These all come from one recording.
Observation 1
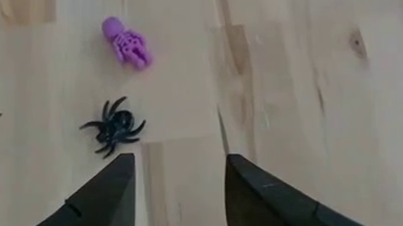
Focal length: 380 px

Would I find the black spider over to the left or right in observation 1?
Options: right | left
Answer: left
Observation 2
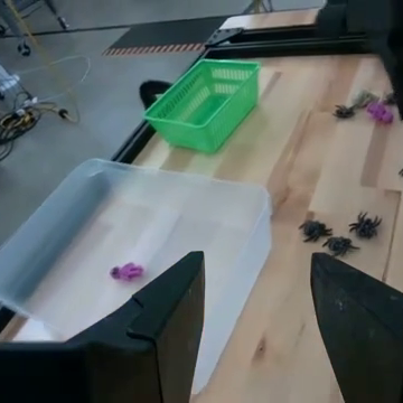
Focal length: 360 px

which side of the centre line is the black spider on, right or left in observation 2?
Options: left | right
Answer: right
